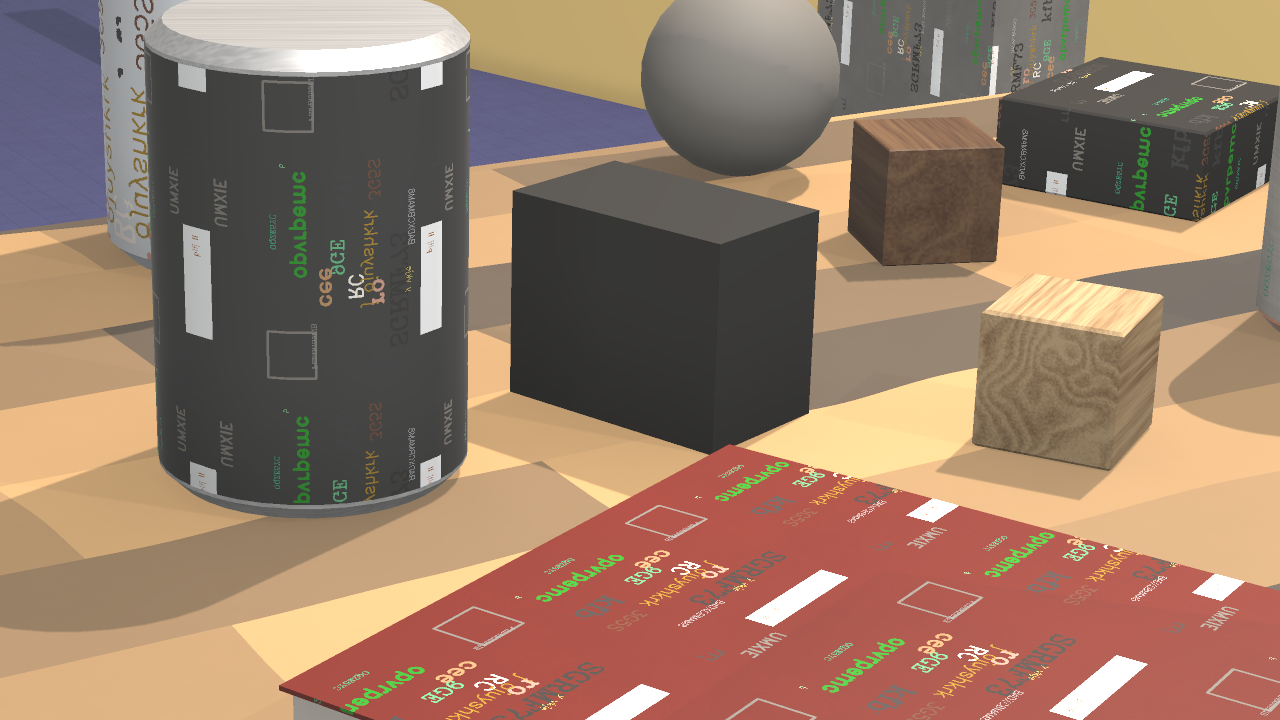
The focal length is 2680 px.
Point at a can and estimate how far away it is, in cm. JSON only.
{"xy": [309, 251], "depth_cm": 59.2}
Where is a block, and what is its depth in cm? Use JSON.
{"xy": [663, 304], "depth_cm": 66.0}
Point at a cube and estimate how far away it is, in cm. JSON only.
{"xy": [1067, 370], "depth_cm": 65.6}
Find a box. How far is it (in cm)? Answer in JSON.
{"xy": [1140, 137], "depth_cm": 87.1}
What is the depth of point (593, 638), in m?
0.506
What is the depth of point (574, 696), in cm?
48.3
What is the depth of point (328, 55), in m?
0.582
